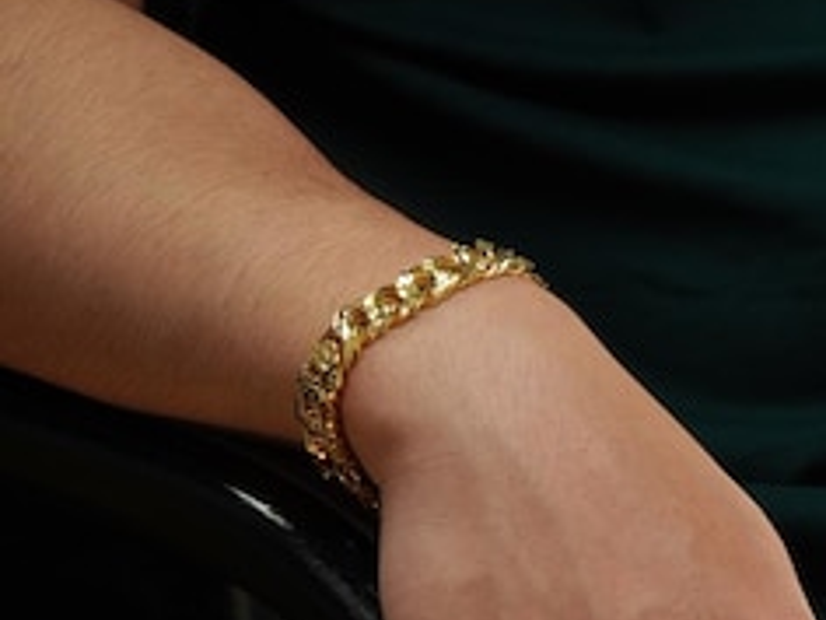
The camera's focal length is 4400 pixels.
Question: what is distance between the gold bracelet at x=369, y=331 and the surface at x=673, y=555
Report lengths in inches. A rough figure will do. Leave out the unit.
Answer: 3

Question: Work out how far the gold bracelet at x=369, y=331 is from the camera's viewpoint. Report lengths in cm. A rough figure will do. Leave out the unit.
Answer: 92

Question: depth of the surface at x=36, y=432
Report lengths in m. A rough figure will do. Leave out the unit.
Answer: 0.95

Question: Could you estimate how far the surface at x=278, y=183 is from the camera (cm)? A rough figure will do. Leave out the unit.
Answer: 96

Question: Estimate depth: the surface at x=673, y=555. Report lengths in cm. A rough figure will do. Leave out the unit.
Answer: 90

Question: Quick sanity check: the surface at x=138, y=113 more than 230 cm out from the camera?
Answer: No.

